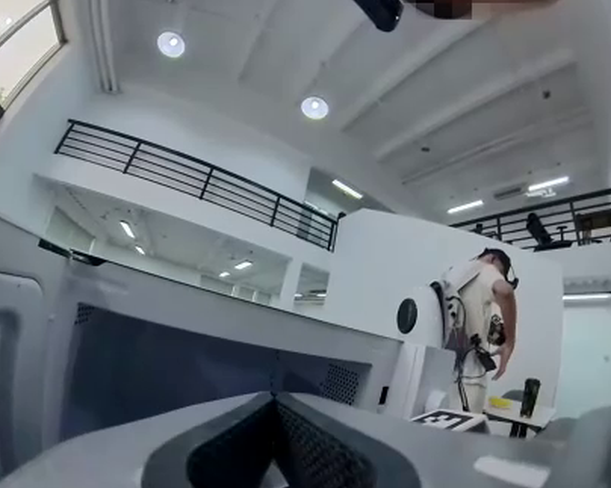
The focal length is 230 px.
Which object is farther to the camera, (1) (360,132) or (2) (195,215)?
(1) (360,132)

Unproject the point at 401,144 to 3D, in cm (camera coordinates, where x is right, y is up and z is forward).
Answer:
(235.3, 247.9, 541.9)

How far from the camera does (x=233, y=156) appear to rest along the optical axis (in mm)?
4545

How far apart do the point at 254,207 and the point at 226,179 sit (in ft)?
2.65

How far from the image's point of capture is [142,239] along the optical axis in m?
4.82

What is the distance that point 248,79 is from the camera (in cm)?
463.7

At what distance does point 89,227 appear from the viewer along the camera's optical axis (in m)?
4.31

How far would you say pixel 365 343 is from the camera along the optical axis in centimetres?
22.1

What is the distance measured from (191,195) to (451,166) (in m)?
6.35

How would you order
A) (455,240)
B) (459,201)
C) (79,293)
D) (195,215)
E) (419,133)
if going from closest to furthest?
1. (79,293)
2. (455,240)
3. (195,215)
4. (419,133)
5. (459,201)

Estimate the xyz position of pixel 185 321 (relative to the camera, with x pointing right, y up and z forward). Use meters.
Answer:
(-0.086, -0.054, 0.143)

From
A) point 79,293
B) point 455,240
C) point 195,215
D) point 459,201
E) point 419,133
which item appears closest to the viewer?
point 79,293

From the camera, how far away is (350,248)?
4537 mm

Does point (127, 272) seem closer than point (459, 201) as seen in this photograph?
Yes

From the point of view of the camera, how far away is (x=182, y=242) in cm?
467.3

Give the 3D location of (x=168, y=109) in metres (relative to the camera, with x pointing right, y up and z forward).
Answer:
(-2.702, 2.903, 4.022)

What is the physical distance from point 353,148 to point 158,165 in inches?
182.99

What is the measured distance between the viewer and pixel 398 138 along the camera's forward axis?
17.991ft

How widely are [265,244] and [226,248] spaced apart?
0.90 metres

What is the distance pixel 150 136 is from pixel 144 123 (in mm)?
371

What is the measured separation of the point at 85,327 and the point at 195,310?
0.09 m

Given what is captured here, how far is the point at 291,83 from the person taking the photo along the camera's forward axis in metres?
4.67
